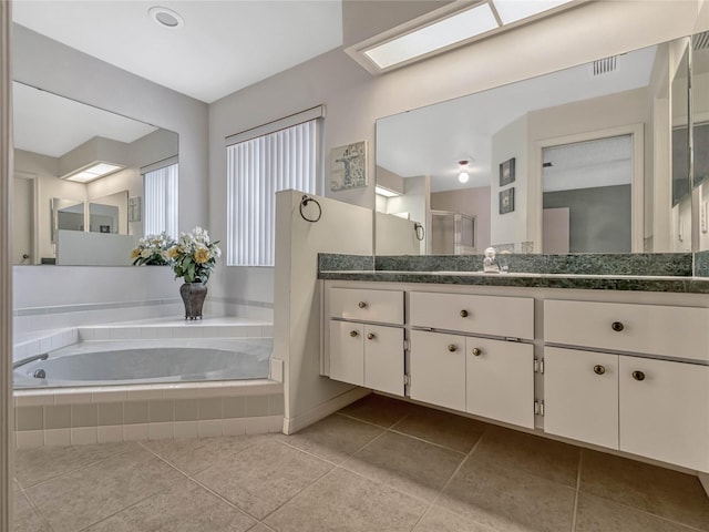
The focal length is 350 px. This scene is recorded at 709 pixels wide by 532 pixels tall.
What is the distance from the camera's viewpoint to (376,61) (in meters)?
2.13

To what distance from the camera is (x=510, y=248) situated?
1.89 meters

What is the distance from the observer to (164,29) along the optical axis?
2.35m

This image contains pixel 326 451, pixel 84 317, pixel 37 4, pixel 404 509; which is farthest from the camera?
pixel 84 317

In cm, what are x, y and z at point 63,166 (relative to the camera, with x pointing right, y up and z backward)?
(-207, 71, -249)

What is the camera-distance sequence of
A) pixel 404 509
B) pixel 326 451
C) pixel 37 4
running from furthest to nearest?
pixel 37 4, pixel 326 451, pixel 404 509

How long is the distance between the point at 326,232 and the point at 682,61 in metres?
1.77

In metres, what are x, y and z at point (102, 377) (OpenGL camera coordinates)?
(-1.59, -0.70, -2.20)

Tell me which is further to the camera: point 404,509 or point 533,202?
point 533,202

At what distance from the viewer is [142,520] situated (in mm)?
1168

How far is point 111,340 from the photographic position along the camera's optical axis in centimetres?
249

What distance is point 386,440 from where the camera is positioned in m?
1.74

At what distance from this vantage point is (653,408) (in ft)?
3.69

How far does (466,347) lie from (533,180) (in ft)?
3.20

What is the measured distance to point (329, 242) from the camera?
204 cm

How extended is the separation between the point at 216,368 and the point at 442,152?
6.63 feet

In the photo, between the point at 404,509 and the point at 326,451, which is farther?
the point at 326,451

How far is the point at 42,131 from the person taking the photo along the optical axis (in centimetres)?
240

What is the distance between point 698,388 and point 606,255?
0.72 metres

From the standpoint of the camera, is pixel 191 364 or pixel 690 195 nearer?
pixel 690 195

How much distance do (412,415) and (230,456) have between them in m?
1.02

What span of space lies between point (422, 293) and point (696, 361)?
929 mm

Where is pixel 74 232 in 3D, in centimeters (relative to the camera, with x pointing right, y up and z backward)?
(-205, 25, -255)
